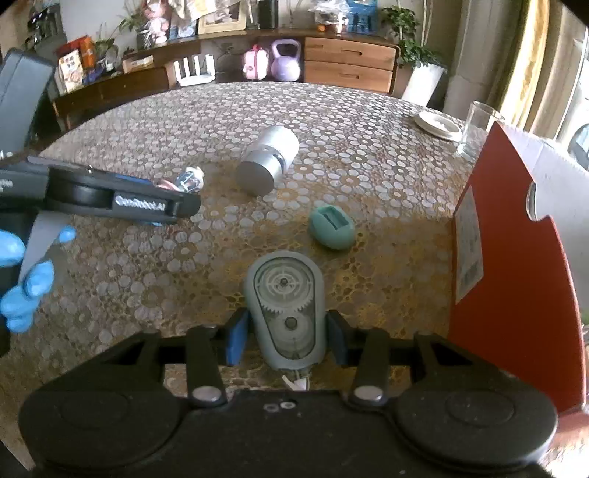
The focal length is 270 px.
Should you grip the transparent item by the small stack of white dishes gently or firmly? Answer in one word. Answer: Gently
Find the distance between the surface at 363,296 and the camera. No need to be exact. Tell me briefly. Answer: I'd estimate 184 millimeters.
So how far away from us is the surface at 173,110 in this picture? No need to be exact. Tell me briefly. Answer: Approximately 395 millimeters.
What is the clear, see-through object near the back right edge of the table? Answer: A drinking glass
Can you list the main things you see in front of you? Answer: I see a grey oval device with gears inside, a small teal object, a white and silver cylinder, a red box, a clear glass, white dishes and another robot gripper on a patterned table, with a wooden cabinet and a plant behind.
